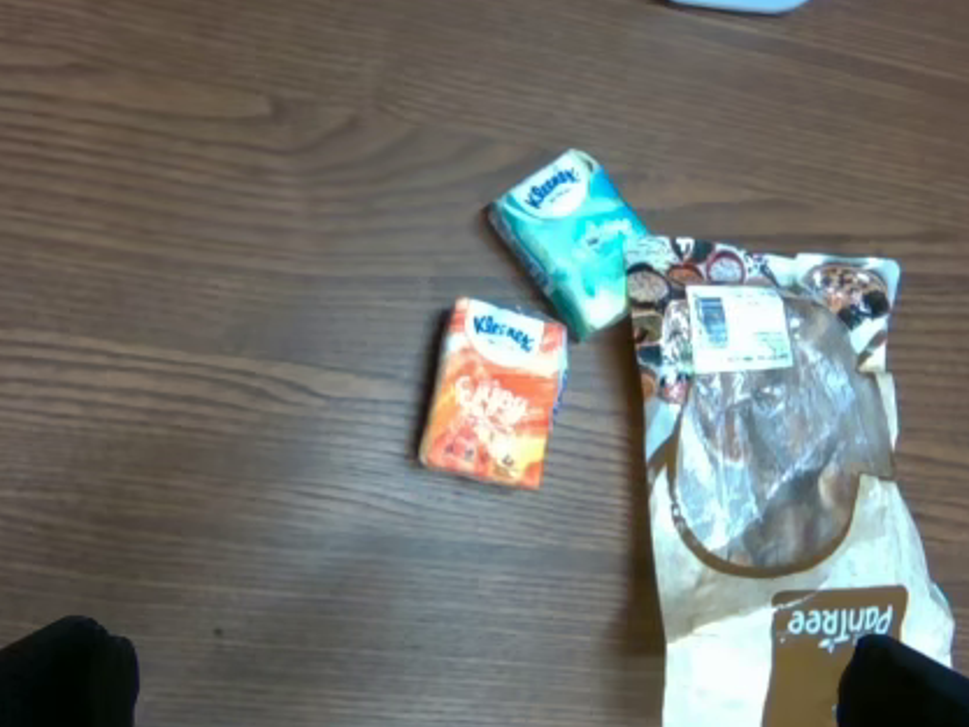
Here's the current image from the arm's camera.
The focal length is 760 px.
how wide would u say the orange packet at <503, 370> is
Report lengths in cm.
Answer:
roughly 5.3 centimetres
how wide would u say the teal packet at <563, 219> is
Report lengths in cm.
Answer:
roughly 5.6 centimetres
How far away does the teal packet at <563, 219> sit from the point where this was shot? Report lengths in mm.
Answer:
roughly 338 millimetres
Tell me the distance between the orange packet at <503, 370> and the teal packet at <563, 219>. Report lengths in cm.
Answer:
roughly 7.6 centimetres
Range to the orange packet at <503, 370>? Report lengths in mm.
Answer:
roughly 319 millimetres
